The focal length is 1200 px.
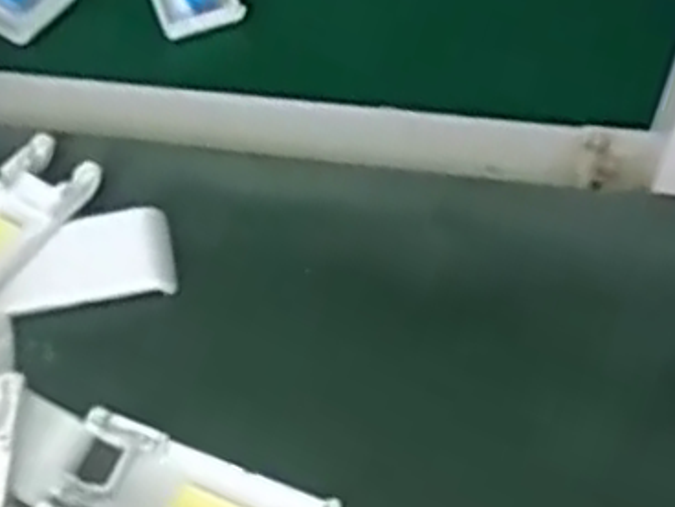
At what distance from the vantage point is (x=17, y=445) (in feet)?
1.493

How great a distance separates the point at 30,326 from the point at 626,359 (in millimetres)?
248

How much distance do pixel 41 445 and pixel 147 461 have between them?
42 millimetres

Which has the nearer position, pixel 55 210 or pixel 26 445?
pixel 26 445

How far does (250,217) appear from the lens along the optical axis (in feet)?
1.729

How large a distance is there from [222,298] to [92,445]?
0.280 ft

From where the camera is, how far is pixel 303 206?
53.2 cm

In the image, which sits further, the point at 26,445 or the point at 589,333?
the point at 589,333

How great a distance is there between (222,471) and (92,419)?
0.056 metres

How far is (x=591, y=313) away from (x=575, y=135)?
8.4 cm

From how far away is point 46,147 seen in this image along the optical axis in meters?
0.534

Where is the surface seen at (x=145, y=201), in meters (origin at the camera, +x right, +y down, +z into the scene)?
(-0.084, -0.023, 0.522)

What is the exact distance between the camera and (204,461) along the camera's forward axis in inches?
18.31

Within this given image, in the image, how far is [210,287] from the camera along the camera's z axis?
514 millimetres

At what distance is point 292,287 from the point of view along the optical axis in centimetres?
51.6

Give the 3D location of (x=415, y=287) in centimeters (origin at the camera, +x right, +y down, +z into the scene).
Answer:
(3.3, 1.5, 52.3)

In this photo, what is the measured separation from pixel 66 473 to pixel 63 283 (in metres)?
0.086

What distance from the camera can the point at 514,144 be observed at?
21.62 inches

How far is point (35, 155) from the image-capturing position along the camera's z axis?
0.530 m

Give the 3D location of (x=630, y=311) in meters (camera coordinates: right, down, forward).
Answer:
(0.121, 0.024, 0.512)
